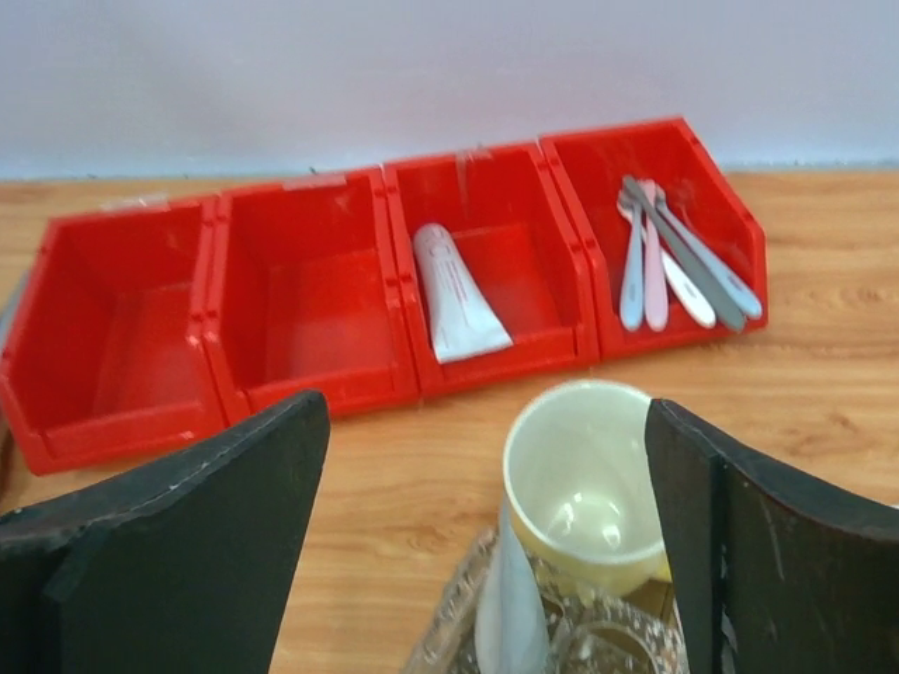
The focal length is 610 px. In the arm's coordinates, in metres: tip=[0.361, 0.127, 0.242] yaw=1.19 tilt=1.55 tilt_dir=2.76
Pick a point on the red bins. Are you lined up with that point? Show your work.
Red bins: pixel (115, 435)
Going straight down, the gripper lands at: (506, 543)
Offset right in the image ≈ -0.247 m
Offset up in the image ≈ 0.098 m
Image right, in the arm's axes = (cos(yaw), sin(yaw)) = (cos(1.19), sin(1.19)) = (0.372, 0.928)
Image up, in the arm's axes = (-sin(yaw), cos(yaw)) = (-0.928, 0.372)
Move = offset right × image right + offset up × image up = -0.247 × (0.372, 0.928) + 0.098 × (-0.928, 0.372) = (-0.183, -0.193) m
Target = tip + move = (0.361, 0.127) + (-0.183, -0.193) = (0.178, -0.066) m
Length of the move = √((-0.183)² + (-0.193)²) = 0.266 m
Lined up (within 0.02 m)? 0.266 ≥ 0.02, so no
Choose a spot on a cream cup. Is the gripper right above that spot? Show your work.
Cream cup: pixel (586, 483)
Going straight down, the gripper lands at: (506, 543)
Offset right in the image ≈ 0.037 m
Offset up in the image ≈ 0.053 m
Image right, in the arm's axes = (cos(yaw), sin(yaw)) = (cos(1.19), sin(1.19)) = (0.372, 0.928)
Image up, in the arm's axes = (-sin(yaw), cos(yaw)) = (-0.928, 0.372)
Move = offset right × image right + offset up × image up = 0.037 × (0.372, 0.928) + 0.053 × (-0.928, 0.372) = (-0.035, 0.054) m
Target = tip + move = (0.361, 0.127) + (-0.035, 0.054) = (0.326, 0.181) m
Length of the move = √((-0.035)² + 0.054²) = 0.064 m
Lined up (within 0.02 m)? 0.064 ≥ 0.02, so no
